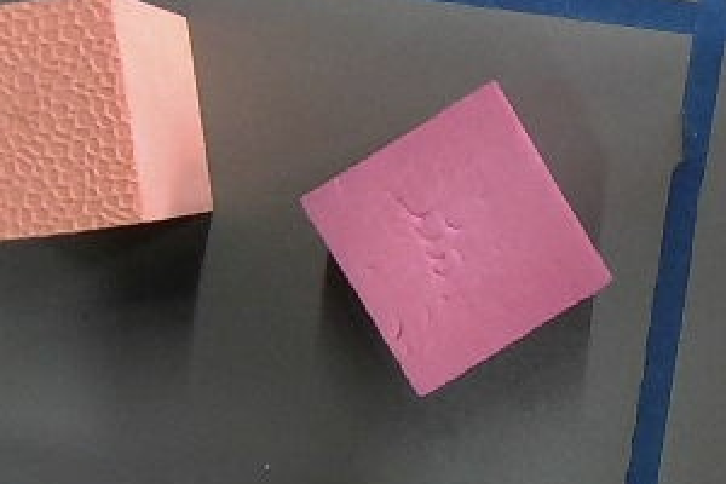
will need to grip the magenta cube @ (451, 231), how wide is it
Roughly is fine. 0.06 metres.
